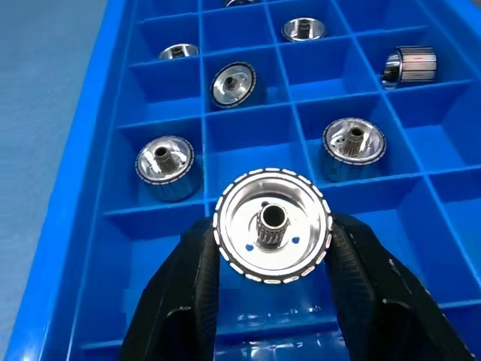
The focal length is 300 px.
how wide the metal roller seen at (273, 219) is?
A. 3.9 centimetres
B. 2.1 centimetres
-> A
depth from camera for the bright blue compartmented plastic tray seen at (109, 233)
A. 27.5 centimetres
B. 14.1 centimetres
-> B
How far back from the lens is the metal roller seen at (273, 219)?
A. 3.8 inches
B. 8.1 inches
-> A
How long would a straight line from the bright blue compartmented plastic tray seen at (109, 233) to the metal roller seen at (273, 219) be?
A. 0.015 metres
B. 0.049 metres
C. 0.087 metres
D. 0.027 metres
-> C
